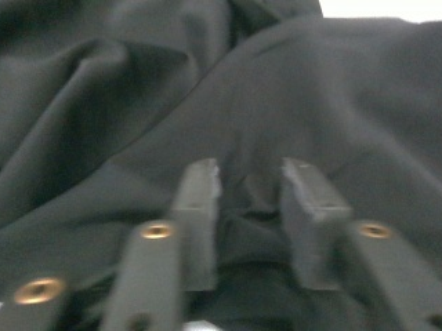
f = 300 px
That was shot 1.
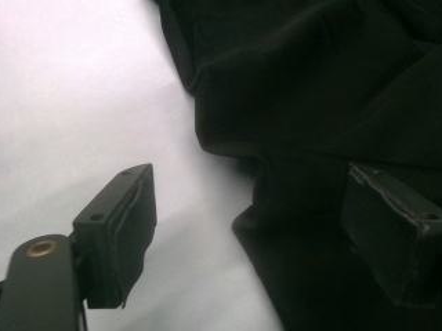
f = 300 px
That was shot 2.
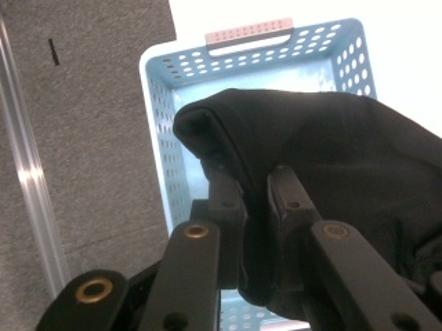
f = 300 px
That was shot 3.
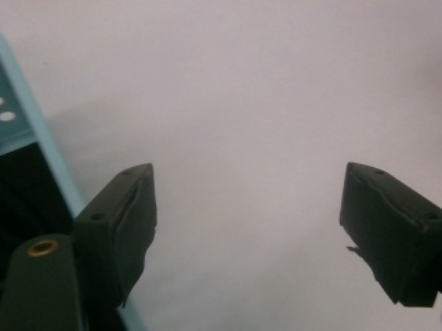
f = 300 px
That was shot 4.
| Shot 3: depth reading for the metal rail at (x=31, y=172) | 1015 mm |
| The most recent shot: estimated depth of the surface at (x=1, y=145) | 200 mm |
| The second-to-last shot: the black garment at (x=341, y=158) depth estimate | 171 mm |
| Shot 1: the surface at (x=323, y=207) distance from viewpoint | 76 mm |
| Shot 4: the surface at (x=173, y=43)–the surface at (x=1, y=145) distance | 159 mm |
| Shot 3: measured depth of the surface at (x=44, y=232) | 1015 mm |
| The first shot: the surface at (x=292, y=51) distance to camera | 166 mm |
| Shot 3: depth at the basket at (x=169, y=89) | 342 mm |
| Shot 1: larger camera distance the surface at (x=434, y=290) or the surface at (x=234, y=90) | the surface at (x=234, y=90) |
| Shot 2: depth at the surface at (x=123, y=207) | 75 mm |
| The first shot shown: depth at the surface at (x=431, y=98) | 179 mm |
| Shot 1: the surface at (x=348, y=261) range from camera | 68 mm |
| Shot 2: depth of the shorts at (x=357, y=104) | 177 mm |
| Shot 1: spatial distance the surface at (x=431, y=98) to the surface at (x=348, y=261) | 160 mm |
